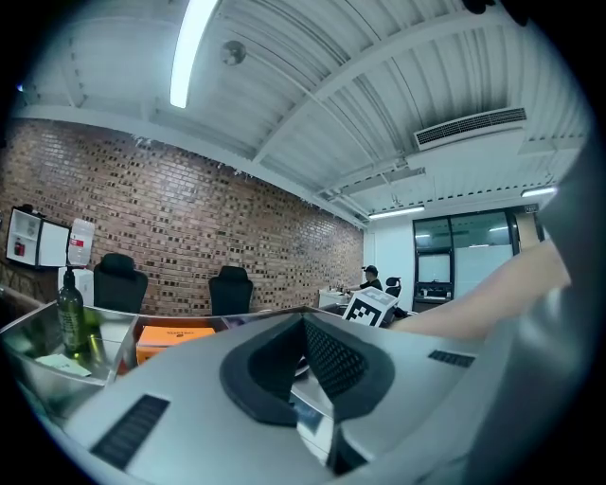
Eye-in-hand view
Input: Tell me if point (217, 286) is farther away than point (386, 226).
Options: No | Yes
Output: No
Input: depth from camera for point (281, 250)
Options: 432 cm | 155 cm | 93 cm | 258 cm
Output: 258 cm
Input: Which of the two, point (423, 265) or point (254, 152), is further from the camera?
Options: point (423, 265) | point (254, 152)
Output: point (423, 265)
